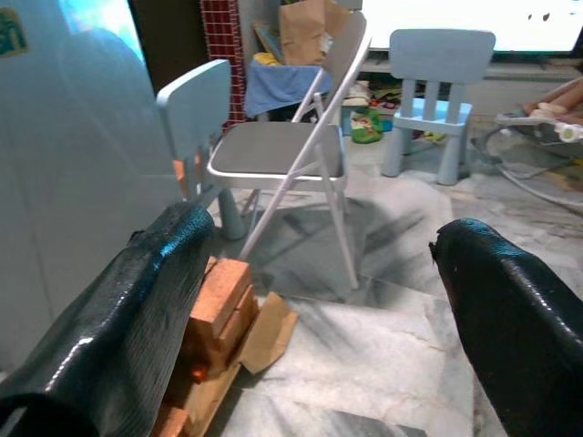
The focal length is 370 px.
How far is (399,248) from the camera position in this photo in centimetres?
121.2

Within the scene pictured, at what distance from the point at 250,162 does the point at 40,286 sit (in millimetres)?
589

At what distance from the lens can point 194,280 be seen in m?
0.089

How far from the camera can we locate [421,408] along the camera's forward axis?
2.678 feet

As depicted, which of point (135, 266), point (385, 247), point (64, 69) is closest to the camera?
point (135, 266)

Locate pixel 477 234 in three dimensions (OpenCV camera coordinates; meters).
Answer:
(0.045, 0.005, 0.087)

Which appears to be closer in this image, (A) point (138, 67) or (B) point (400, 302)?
(A) point (138, 67)

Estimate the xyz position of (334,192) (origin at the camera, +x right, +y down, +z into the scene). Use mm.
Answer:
(113, -53, 922)

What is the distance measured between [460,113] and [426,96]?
152 mm

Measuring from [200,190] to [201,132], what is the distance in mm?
174

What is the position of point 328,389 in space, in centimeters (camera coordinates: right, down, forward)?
(9.1, 41.2, 86.1)

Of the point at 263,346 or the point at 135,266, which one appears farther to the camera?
the point at 263,346

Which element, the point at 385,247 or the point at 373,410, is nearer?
the point at 373,410

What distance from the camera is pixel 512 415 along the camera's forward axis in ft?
0.246

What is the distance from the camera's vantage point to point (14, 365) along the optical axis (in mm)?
441

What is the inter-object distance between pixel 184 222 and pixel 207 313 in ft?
2.587

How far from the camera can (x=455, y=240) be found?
93mm

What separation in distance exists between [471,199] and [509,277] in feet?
4.835

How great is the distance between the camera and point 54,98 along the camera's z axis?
1.510 feet

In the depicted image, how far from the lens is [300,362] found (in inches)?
36.09

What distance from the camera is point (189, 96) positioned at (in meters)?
0.869

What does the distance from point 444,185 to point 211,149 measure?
3.149 feet

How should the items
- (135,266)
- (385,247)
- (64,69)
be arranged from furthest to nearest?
(385,247)
(64,69)
(135,266)
